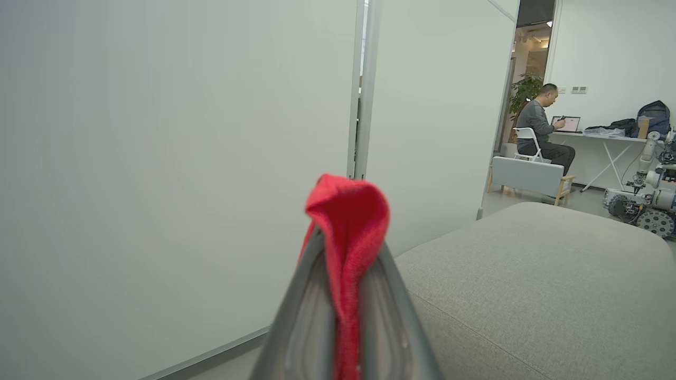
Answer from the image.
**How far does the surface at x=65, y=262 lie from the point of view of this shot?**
The depth is 425 millimetres.

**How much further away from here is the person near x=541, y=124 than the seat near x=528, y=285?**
2409 millimetres more distance.

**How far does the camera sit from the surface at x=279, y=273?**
It's about 717 millimetres away.

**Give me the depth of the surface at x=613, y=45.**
Somewhere near 2935 millimetres.

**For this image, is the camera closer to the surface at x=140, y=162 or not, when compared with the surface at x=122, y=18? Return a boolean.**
False

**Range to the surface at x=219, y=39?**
Approximately 497 millimetres.

